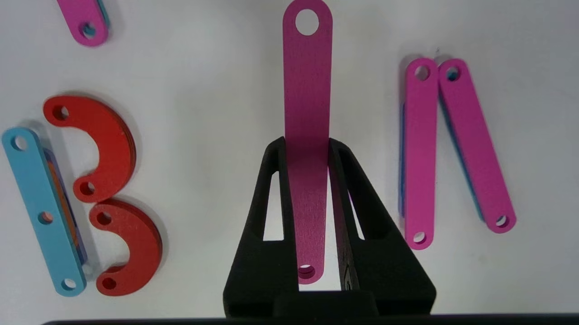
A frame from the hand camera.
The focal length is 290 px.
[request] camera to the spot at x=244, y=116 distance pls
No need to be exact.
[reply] Roughly 8 inches.
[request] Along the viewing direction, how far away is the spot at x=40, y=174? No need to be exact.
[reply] Roughly 7 inches.
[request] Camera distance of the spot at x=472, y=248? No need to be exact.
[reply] Roughly 9 inches from the viewpoint.
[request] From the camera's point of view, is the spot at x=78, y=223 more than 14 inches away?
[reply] no
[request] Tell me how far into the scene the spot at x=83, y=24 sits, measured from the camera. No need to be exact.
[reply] Approximately 7 inches.
